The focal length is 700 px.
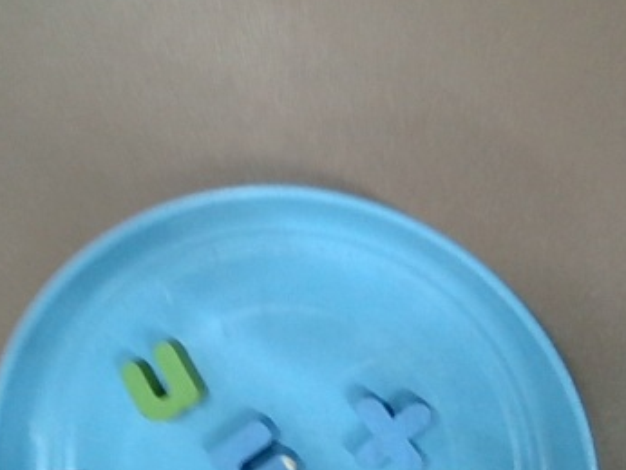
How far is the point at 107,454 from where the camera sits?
247mm

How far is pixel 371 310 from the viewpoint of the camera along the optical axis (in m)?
0.232

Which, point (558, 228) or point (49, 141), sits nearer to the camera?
point (558, 228)

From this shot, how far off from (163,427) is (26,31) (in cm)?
15.0

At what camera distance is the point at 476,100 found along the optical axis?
0.233 metres

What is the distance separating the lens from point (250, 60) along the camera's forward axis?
0.242 metres

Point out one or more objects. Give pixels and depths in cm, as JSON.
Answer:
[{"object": "blue plate", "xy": [82, 326], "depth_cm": 23.9}]

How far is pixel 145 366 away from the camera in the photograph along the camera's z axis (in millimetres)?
243

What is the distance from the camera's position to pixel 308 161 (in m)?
0.241

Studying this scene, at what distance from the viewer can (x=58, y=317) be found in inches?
9.17

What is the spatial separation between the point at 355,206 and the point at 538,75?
0.250 ft

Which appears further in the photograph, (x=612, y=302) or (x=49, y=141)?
(x=49, y=141)

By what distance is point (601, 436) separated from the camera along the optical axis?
233mm

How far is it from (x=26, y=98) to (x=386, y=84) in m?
0.129

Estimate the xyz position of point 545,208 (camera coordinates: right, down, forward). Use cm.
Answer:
(7.6, -0.9, 23.2)

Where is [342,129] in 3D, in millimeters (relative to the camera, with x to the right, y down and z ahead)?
(10, -36, 239)

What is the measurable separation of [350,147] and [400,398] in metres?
0.086
